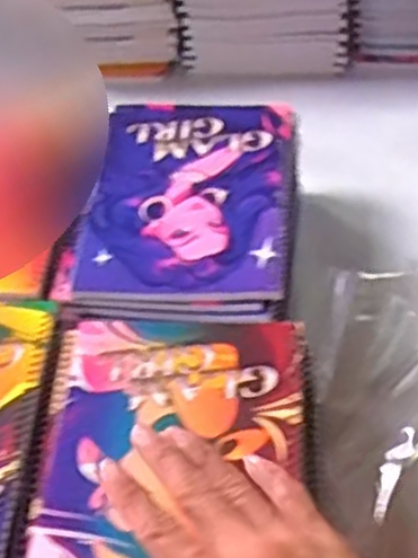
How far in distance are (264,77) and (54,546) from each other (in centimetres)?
51.3

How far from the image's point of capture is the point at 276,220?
1.889 feet

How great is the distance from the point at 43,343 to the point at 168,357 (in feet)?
0.275

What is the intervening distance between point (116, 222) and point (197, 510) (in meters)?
0.291

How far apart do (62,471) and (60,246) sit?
0.181m

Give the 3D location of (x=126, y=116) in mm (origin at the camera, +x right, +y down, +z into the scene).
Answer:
(-65, -129, 665)

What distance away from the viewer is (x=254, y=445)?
468 millimetres

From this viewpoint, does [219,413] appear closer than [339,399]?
Yes

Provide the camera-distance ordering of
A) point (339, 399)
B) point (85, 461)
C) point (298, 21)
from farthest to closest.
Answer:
point (298, 21) > point (339, 399) > point (85, 461)

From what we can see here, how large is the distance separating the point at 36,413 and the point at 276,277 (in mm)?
180

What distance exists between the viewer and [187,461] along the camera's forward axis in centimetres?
36.8

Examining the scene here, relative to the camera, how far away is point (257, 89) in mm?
801

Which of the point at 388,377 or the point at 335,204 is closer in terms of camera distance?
the point at 388,377

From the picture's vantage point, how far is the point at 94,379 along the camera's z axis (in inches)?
20.08

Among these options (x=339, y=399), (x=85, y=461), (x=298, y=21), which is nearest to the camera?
(x=85, y=461)

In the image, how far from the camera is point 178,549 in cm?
32.9

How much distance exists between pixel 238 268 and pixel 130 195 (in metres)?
0.110

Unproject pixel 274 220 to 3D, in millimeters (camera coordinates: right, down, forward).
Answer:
(47, -41, 576)

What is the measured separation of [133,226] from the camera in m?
0.591

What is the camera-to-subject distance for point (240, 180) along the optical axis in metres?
0.605

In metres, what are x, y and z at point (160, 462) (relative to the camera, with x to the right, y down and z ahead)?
(-0.022, 0.084, 0.365)

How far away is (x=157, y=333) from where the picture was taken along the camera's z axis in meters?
0.527

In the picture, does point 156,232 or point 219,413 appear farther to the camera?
point 156,232
